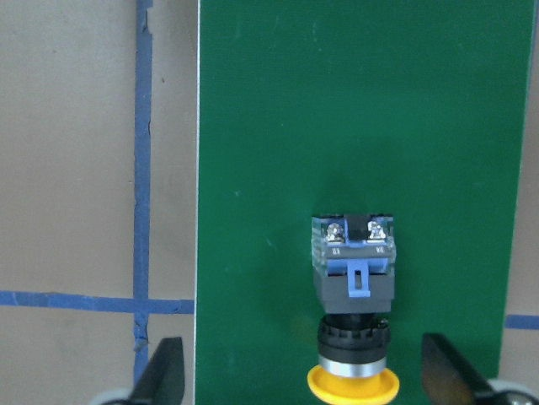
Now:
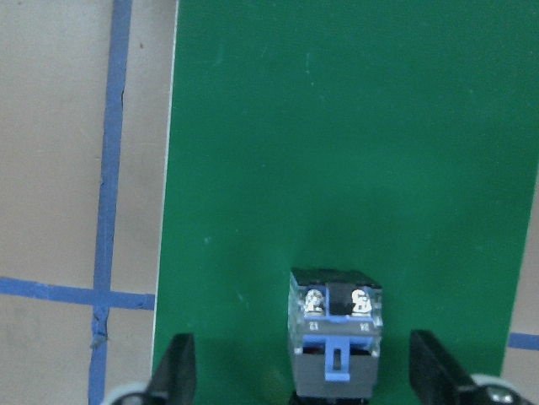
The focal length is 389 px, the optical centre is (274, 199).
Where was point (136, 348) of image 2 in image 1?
hidden
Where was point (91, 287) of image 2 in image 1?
[131, 296]
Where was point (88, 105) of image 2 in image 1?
[120, 136]
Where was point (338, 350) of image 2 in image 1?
moved
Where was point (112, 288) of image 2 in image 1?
[150, 297]
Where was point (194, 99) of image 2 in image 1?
[219, 130]
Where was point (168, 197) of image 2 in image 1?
[201, 214]
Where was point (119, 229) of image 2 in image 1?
[153, 244]
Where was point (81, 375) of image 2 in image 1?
[126, 377]
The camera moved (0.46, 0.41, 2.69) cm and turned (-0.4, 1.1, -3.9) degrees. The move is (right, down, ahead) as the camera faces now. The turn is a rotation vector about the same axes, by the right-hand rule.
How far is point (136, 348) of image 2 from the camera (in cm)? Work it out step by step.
Match in image 1: hidden, so can't triangulate
Estimated depth ≈ 23.8 cm
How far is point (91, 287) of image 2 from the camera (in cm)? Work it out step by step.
Match in image 1: (131, 296)
Lens distortion: small
Corrected for the turn = (131, 296) rotated by (0.4, -1.1, 3.9) degrees = (116, 284)
Shift in x = 116 − 91 = 25 px
Pixels from centre = 116 − 274 = -158 px
Depth = (focal length × move right − pixels from centre × move ahead) / shift = (389 × 0.46 − (-158) × 2.69) / 25 = (178.94 − (-425.02)) / 25 = 603.96 / 25 = 24.2 cm
